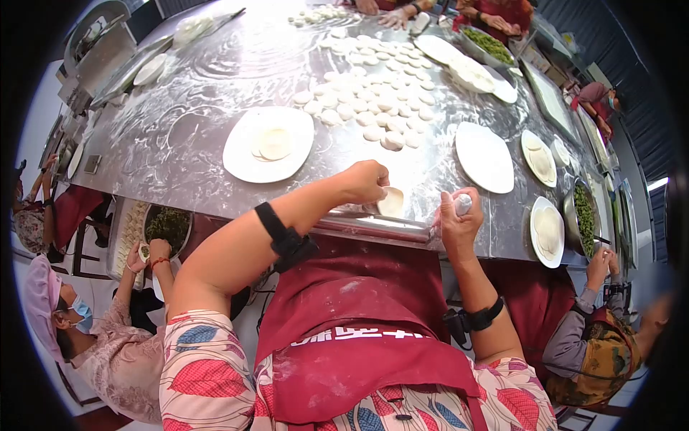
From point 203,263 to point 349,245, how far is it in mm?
285

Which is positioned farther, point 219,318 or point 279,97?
point 279,97

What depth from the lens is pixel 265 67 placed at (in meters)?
0.457

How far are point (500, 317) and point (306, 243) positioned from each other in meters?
0.349

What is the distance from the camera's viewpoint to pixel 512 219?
1.385ft

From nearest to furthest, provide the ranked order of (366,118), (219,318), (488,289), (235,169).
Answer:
(219,318), (488,289), (235,169), (366,118)

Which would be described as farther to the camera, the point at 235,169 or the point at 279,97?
the point at 279,97

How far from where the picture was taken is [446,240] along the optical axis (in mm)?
313

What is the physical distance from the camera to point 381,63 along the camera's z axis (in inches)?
19.09

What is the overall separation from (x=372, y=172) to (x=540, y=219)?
1.641 ft

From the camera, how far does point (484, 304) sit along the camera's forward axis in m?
0.294

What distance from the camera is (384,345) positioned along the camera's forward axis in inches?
9.43

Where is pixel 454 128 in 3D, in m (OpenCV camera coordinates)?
(0.257, -0.226, 0.453)

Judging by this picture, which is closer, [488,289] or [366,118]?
[488,289]

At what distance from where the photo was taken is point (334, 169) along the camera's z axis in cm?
40.7

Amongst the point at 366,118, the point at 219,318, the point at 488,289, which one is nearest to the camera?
the point at 219,318

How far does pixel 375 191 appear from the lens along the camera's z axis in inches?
12.83

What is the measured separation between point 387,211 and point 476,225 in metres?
0.157

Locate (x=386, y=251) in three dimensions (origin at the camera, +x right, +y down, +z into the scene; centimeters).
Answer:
(7.9, 6.1, 44.7)

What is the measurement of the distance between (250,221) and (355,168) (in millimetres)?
161

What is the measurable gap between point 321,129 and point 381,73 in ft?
0.813

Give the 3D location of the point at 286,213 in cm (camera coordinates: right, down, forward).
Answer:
(-7.3, -1.0, 25.1)

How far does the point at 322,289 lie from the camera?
1.247 feet
